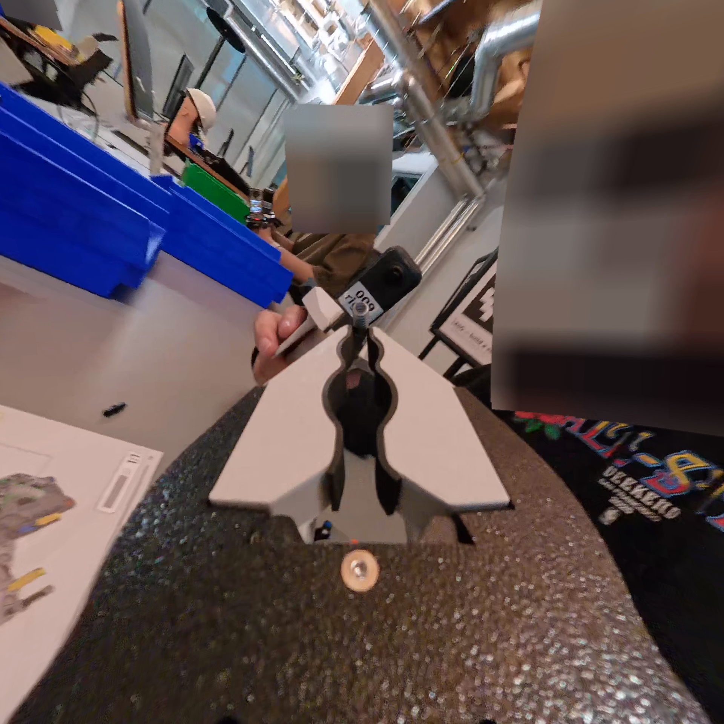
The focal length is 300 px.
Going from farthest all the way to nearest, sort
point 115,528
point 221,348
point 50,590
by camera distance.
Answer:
point 221,348 > point 115,528 > point 50,590

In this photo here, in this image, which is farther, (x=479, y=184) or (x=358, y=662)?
(x=479, y=184)

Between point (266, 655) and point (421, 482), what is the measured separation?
4.0 centimetres

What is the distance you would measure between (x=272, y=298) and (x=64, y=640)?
1.971 feet

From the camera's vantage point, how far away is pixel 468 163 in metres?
3.483

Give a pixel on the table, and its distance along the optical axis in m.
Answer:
[117, 352], 0.275 m

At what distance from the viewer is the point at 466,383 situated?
45.1 cm

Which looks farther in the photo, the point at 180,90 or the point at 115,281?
the point at 180,90

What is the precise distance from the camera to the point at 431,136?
326.5cm

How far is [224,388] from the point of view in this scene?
13.11 inches

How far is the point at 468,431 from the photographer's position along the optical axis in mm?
82

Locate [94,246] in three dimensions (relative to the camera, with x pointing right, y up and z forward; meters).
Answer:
(-0.259, 0.112, 0.294)

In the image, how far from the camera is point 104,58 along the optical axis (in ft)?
9.937

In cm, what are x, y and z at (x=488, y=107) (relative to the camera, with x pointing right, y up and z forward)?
(113.4, 228.3, 272.3)

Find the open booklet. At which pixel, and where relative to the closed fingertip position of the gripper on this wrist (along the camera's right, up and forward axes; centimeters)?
(59, 521), offset (-15.3, -9.5, 0.1)

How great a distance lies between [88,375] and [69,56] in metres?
5.209

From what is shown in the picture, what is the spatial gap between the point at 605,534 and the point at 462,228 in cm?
415.6

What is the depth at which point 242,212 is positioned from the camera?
54.25 inches

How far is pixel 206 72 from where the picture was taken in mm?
3106
